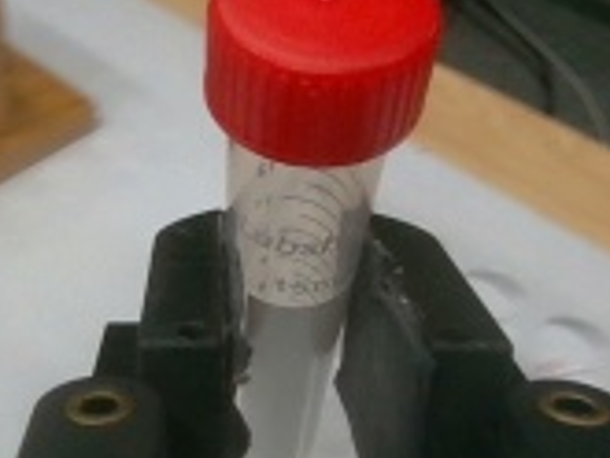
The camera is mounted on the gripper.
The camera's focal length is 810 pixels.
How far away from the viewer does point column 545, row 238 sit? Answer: 34.8 cm
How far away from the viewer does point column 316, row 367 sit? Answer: 9.6 cm
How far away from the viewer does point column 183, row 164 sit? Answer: 35.2 cm
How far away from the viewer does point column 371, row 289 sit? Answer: 8.4 cm
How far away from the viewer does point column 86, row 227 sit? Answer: 31.6 cm
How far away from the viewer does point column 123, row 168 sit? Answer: 34.4 cm
